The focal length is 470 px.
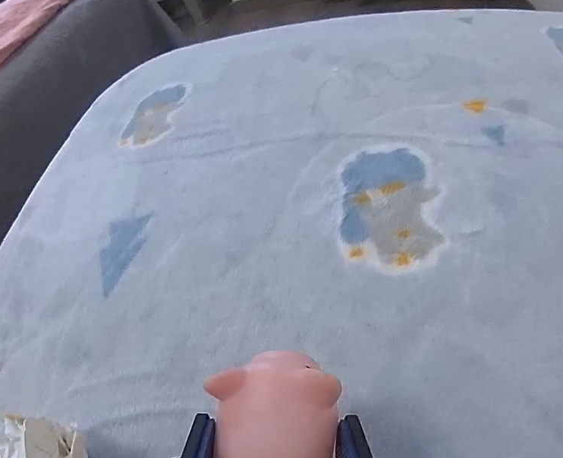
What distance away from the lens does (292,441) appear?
0.102m

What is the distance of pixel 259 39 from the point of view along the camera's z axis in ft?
1.336

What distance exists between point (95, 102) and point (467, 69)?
329mm

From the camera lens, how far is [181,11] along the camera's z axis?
6.004 ft

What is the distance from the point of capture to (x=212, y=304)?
21.0cm

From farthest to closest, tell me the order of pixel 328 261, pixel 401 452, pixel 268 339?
pixel 328 261
pixel 268 339
pixel 401 452

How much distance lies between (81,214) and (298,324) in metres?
0.178

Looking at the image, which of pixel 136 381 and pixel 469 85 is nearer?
pixel 136 381

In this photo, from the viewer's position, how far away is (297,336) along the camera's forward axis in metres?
0.188

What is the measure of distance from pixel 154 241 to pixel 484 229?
6.72 inches

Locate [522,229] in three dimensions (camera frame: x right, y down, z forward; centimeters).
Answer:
(11.1, -0.4, 19.6)

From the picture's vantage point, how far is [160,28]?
91.6 centimetres

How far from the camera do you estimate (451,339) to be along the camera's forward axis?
0.556 ft

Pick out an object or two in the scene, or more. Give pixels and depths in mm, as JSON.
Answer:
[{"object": "pig toy", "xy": [277, 434], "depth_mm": 103}]

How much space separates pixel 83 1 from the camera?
0.771 metres

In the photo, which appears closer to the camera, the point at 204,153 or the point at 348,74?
the point at 204,153

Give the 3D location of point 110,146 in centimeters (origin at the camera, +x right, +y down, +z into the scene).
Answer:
(-13.1, -6.8, 34.3)

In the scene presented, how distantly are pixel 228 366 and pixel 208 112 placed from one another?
0.207 metres
